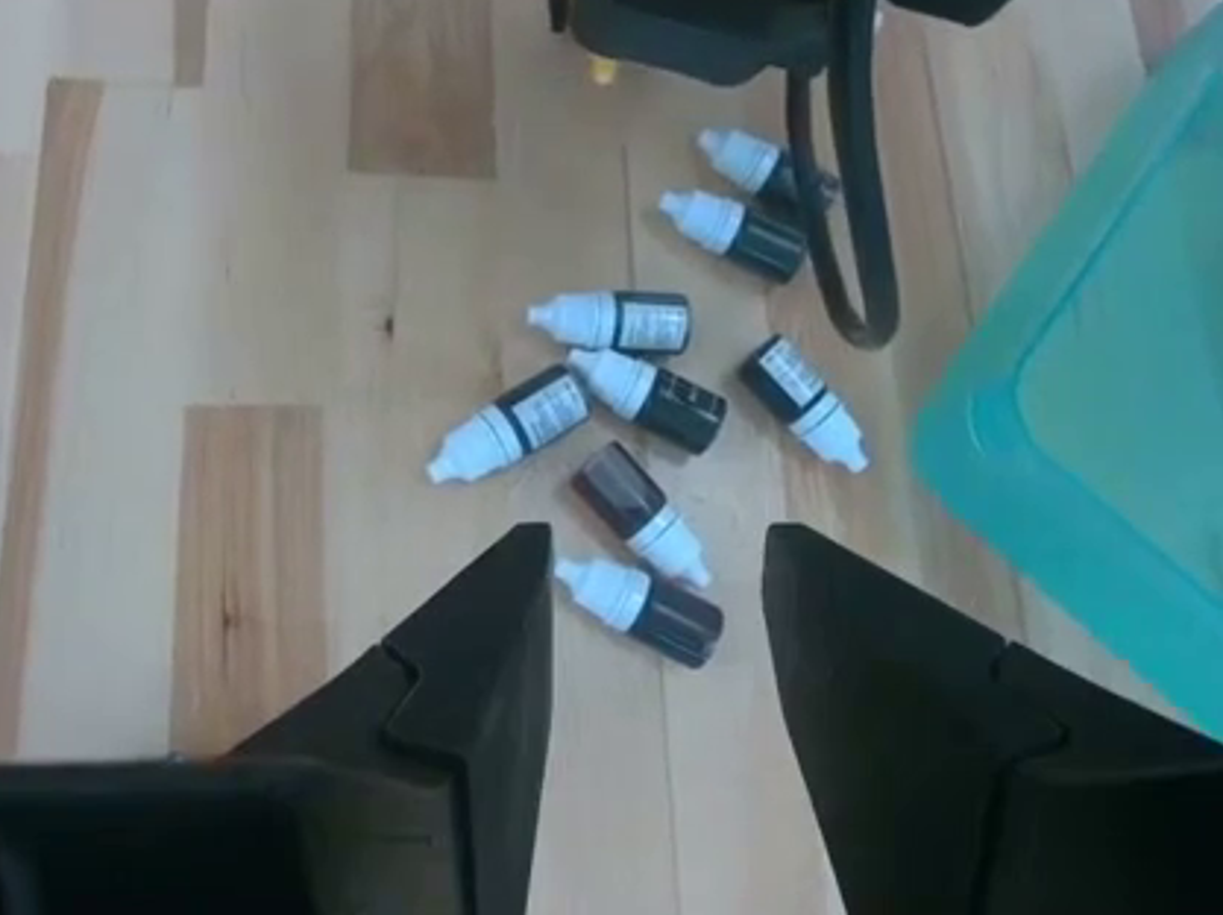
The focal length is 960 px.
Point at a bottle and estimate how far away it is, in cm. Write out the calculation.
Position in the image: (784, 379)
Edge pixels: (756, 353), (866, 463)
Apparent span = √((866 − 756)² + (463 − 353)²) = 156 px
True span ≈ 4.9 cm
Depth = focal length × true span / apparent span = 960 × 4.9 / 156 = 30.2 cm
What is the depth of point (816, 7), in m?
0.19
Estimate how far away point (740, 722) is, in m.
0.28
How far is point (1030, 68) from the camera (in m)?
0.36
